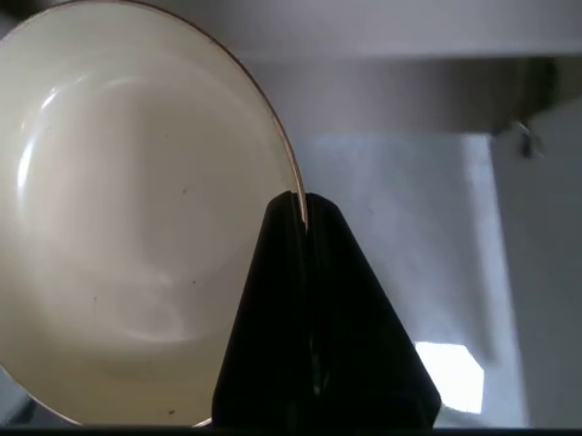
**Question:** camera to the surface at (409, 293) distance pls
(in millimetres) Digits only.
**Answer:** 686

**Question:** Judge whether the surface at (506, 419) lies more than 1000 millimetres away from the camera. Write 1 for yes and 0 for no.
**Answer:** 0

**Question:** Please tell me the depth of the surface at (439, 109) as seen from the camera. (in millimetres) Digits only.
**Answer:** 546

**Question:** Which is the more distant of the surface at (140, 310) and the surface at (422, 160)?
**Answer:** surface at (422, 160)

